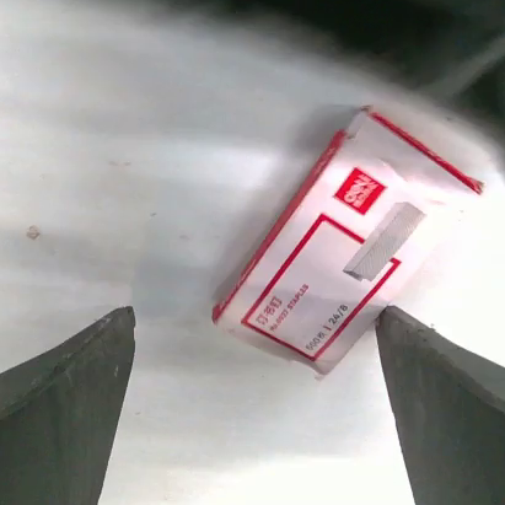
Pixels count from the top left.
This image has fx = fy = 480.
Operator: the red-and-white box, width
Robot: 3.9 cm
